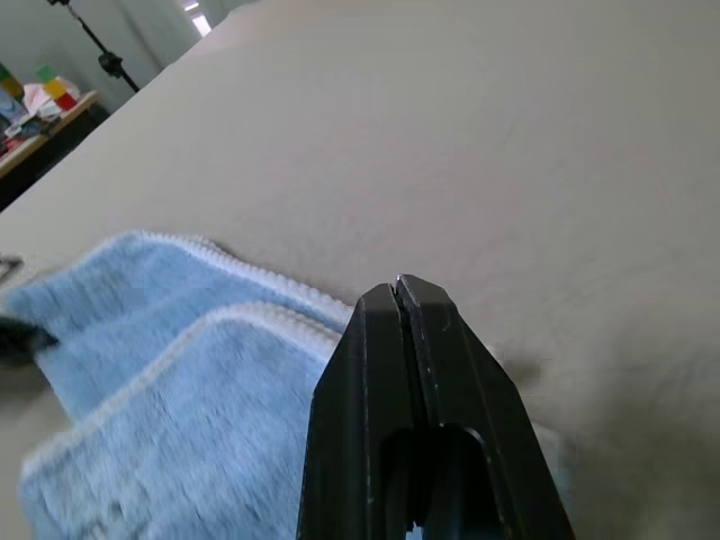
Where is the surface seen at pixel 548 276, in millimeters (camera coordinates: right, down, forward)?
(69, 4, 156)

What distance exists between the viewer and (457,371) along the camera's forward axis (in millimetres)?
65

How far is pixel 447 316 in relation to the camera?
0.075m

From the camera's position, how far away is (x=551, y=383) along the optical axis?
13.0 cm

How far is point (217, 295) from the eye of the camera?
0.208 metres

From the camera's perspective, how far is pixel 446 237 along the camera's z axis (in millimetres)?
191

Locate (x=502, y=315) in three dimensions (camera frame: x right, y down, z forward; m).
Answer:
(0.051, 0.017, 0.153)

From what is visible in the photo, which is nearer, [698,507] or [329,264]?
[698,507]

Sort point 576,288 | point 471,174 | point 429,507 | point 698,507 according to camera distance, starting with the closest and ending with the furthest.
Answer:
point 429,507 → point 698,507 → point 576,288 → point 471,174

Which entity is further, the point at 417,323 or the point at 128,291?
the point at 128,291

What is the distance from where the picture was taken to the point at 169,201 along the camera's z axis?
0.352 m

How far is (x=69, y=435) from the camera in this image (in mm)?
184

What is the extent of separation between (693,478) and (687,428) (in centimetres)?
1.2

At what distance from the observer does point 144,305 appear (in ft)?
0.791

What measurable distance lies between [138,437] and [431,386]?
5.74 inches

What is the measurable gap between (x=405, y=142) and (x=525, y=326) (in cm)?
14.5

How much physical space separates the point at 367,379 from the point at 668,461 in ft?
0.301

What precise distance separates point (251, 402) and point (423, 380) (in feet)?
0.313

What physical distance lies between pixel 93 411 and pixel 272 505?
0.113 m

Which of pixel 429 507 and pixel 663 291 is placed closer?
pixel 429 507

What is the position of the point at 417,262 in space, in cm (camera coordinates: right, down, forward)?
(2.7, -0.1, 18.8)

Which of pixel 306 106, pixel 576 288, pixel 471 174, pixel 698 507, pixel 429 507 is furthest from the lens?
pixel 306 106

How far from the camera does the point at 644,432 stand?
112 millimetres
